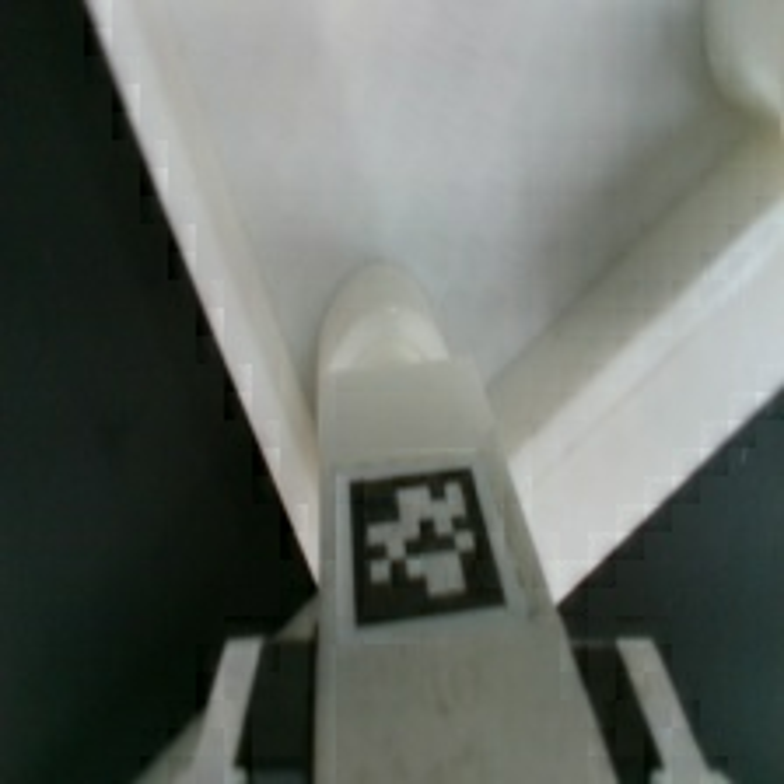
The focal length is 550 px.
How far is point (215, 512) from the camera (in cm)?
15.3
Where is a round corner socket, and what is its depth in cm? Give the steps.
Location: (379, 316)
Edges: (325, 326), (428, 308)
Size in pixels = √((428 − 325)² + (326 − 308)²) = 105 px
True size ≈ 2.6 cm
Depth = focal length × true size / size in pixels = 550 × 2.6 / 105 = 13.6 cm
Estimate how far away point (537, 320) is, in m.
0.156
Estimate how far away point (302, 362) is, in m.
0.148
